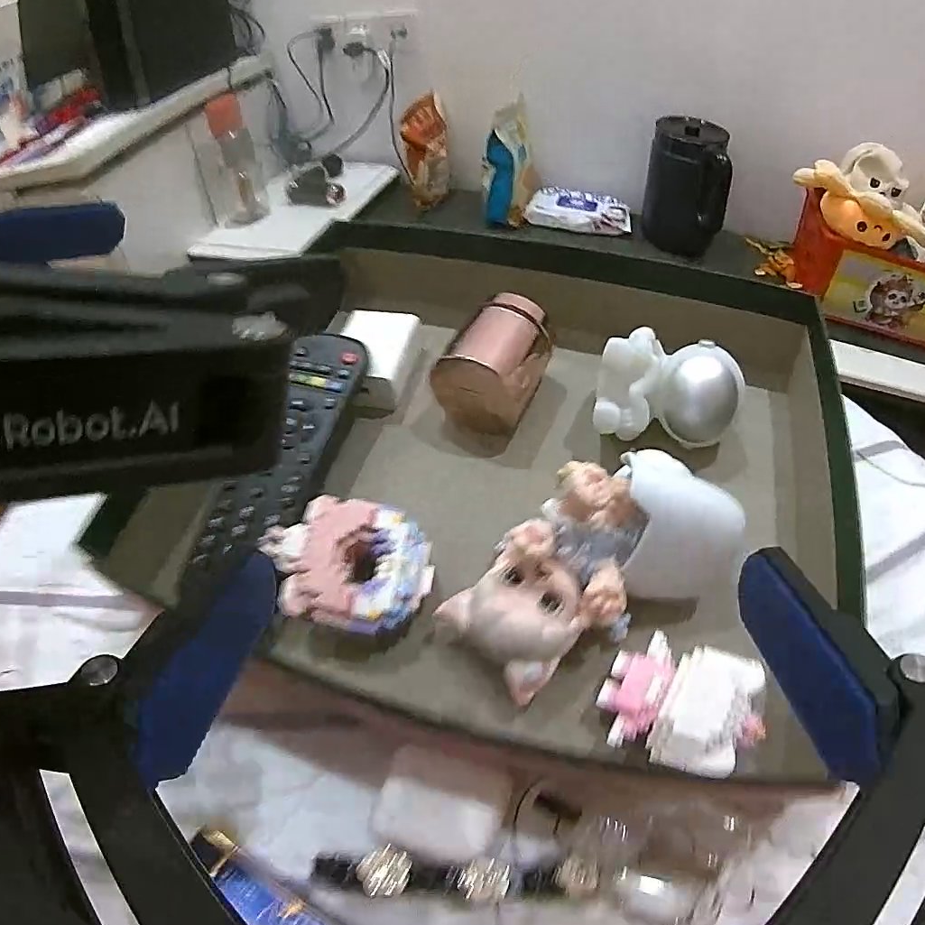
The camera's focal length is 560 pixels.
**Question:** Okay, and how long is the copper tin?
**Answer:** 7.0 cm

**Question:** Does the copper tin measure less than 7 cm from side to side?
**Answer:** yes

**Question:** Please give distance of the copper tin seen at (492, 373) from the small doll seen at (591, 508).
**Answer:** 8.4 cm

**Question:** What distance separates the pink cat figurine seen at (519, 612) from the white egg-shaped shell seen at (681, 526)?
**Answer:** 6.1 cm

